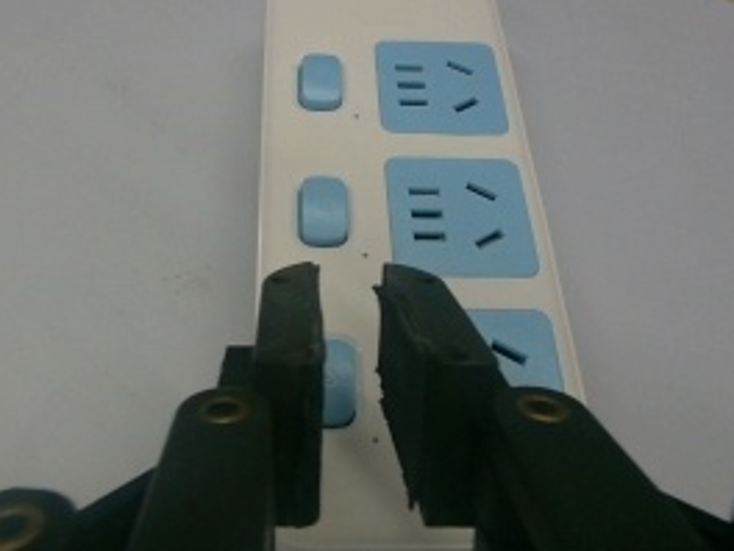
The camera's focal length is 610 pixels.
Q: From pixel (26, 235), how far is pixel (732, 212)?
1. 12 cm
2. 21 cm
A: 2
Q: Now determine: pixel (715, 190) or pixel (371, 421), which is farther from the camera?
1. pixel (715, 190)
2. pixel (371, 421)
A: 1
Q: depth of pixel (82, 4)
1. 11 cm
2. 78 cm
3. 40 cm
4. 21 cm
A: 4
Q: I need to know which is nearer the camera, pixel (62, 90) or pixel (26, 235).
1. pixel (62, 90)
2. pixel (26, 235)
A: 2
Q: I want the one farther from the camera, pixel (732, 212) or pixel (126, 393).
1. pixel (126, 393)
2. pixel (732, 212)
A: 2
Q: Can you estimate how far pixel (371, 421) is from pixel (126, 393)?
1. 3 cm
2. 4 cm
3. 2 cm
4. 7 cm
A: 4
Q: What distance is there between pixel (62, 90) and pixel (82, 4)?
1. 4 cm
2. 3 cm
3. 2 cm
A: 1
